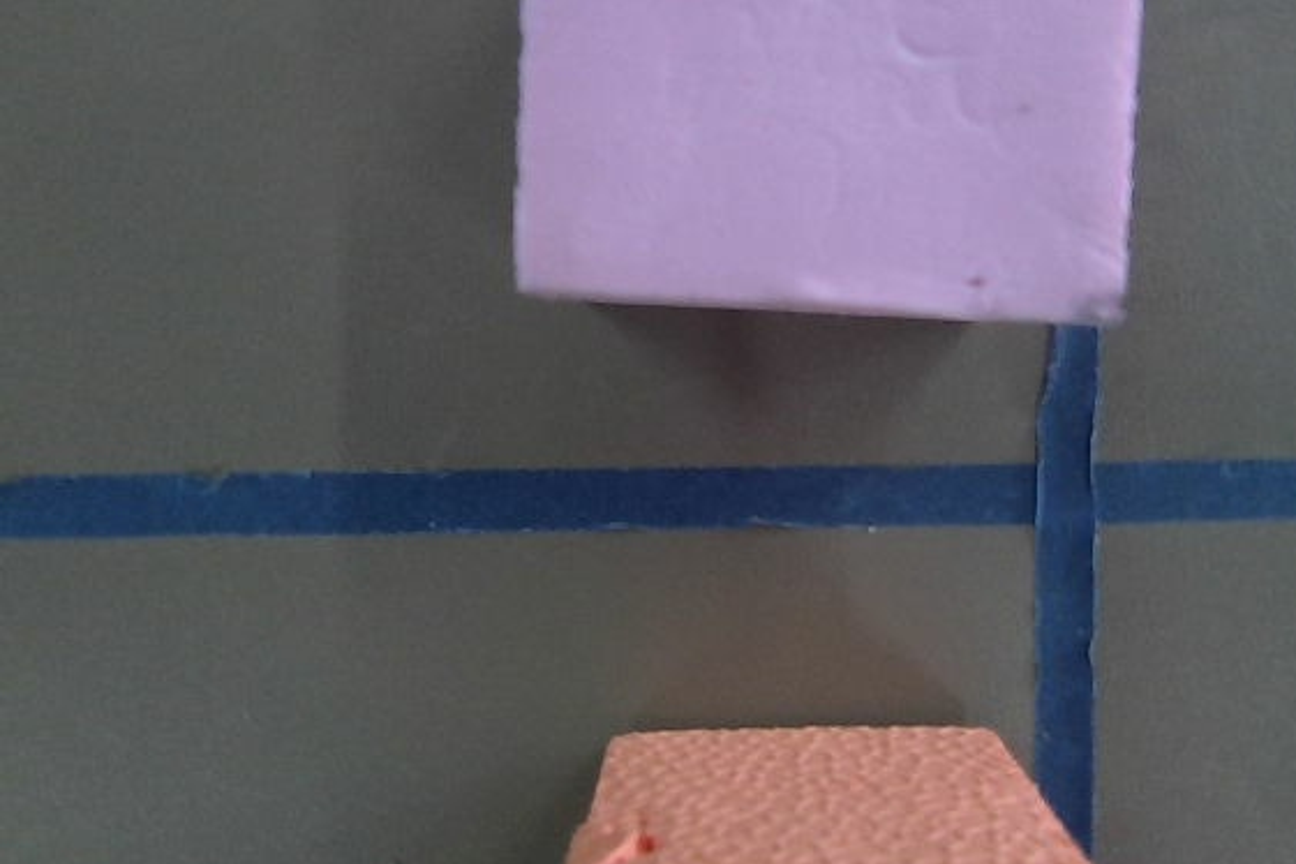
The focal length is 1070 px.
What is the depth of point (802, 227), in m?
0.11
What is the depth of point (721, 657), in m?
0.17
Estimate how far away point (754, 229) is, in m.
0.11
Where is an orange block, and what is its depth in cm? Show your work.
Location: (717, 823)
Endpoints: (585, 824), (1059, 824)
Apparent size = 1059 - 585 = 474 px
Real size ≈ 5.7 cm
Distance from the camera = focal length × real size / apparent size = 1070 × 5.7 / 474 = 12.9 cm
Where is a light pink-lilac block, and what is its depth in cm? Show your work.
Location: (835, 42)
Endpoints: (524, 49), (1136, 68)
Apparent size = √((1136 - 524)² + (68 - 49)²) = 612 px
Real size ≈ 6.1 cm
Distance from the camera = focal length × real size / apparent size = 1070 × 6.1 / 612 = 10.7 cm
